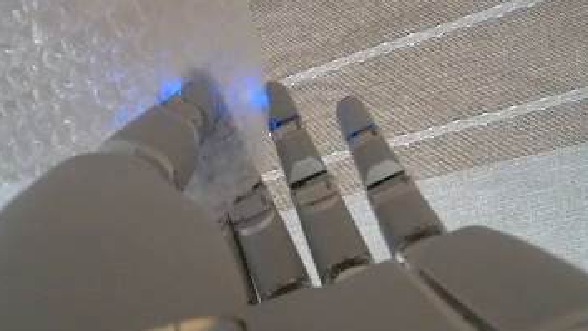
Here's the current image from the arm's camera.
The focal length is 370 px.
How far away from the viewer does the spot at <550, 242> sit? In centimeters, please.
51 cm
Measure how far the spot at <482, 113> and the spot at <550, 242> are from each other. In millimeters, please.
180 mm
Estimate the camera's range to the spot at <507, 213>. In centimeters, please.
51 cm
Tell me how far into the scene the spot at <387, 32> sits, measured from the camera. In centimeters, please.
48 cm
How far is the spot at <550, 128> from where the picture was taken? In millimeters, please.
483 mm
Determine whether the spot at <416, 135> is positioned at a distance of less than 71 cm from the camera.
yes
